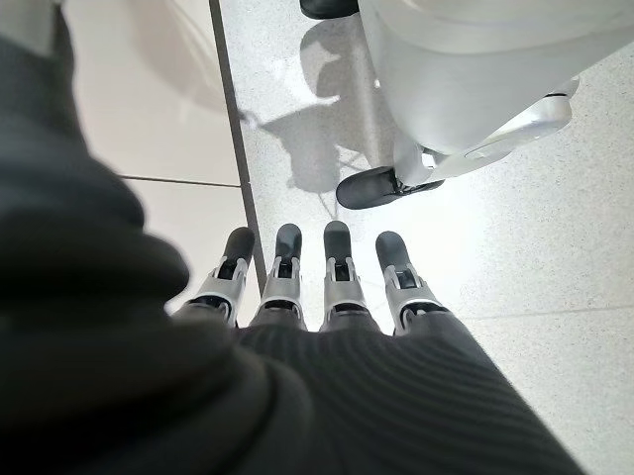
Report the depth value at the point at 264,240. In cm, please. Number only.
55
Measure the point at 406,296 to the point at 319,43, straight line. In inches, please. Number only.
21
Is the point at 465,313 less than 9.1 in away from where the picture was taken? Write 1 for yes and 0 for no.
0
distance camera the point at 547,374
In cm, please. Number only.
46
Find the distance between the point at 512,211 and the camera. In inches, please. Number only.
18
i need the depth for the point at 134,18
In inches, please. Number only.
12
